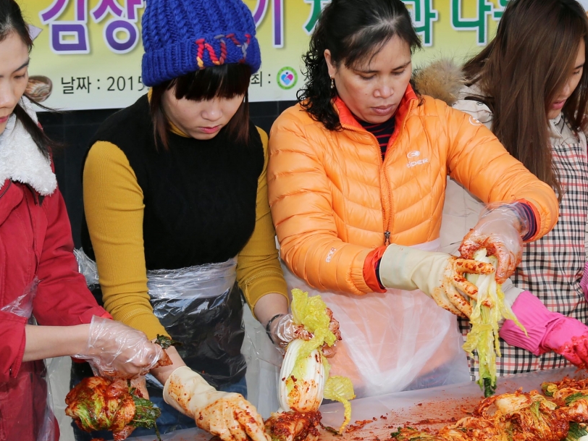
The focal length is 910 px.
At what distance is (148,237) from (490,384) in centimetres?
112

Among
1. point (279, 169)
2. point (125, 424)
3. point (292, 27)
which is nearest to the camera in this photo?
point (125, 424)

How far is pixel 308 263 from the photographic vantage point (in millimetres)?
2598

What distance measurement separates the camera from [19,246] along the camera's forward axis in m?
2.47

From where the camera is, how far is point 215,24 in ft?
8.11

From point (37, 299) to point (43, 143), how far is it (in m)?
0.45

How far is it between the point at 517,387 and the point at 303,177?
2.97ft

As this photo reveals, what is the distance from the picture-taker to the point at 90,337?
7.61 ft

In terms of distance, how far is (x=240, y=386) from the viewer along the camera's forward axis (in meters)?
3.15

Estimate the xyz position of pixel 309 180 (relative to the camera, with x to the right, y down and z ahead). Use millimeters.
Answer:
(48, -119, 2715)

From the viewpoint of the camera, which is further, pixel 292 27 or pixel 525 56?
pixel 292 27

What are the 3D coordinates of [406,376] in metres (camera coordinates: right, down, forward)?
(0.37, 0.51, 2.95)

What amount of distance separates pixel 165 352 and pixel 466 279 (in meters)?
0.85

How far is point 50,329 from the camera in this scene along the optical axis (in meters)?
2.33

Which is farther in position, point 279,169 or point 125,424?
point 279,169

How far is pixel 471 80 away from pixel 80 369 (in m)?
1.64

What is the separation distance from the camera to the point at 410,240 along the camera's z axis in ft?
9.42

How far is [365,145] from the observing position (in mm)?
2796

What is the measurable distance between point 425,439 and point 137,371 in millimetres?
776

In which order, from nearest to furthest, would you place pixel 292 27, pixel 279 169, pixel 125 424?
pixel 125 424
pixel 279 169
pixel 292 27

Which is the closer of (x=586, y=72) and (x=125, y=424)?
(x=125, y=424)

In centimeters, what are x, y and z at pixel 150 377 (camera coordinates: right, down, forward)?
(-43, 48, 277)

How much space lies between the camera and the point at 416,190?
2.85m
